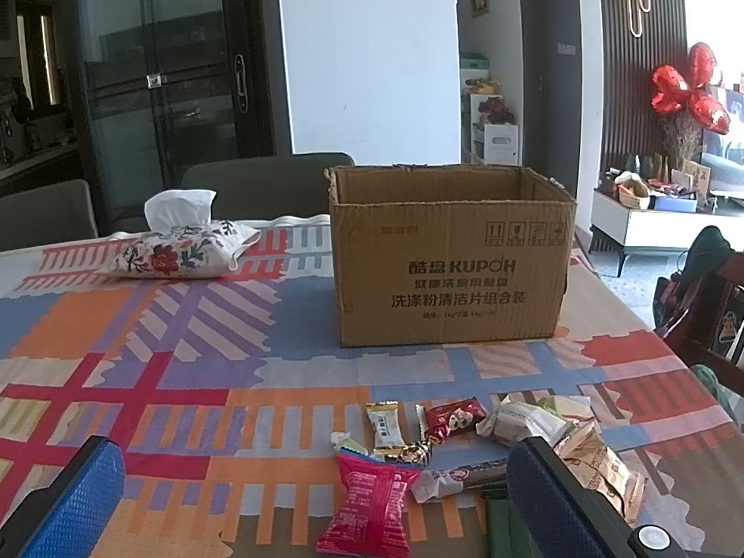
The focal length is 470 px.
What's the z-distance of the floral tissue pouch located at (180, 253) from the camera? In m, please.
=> 0.63 m.
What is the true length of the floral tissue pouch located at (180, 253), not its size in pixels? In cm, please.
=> 22 cm.
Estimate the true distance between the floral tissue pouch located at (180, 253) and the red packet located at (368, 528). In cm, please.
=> 48 cm.
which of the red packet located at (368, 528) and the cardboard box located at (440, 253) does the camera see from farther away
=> The cardboard box.
